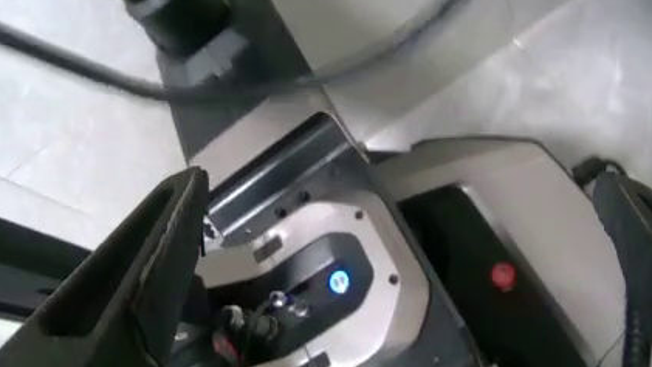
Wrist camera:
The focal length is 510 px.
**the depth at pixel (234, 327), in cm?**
41.9 cm

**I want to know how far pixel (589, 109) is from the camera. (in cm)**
82.5 cm

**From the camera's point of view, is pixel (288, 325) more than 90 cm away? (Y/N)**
N

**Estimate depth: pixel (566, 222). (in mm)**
630 mm

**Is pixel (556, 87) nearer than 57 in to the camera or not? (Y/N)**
Y

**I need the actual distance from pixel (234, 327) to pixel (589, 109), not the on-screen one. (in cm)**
69.9 cm

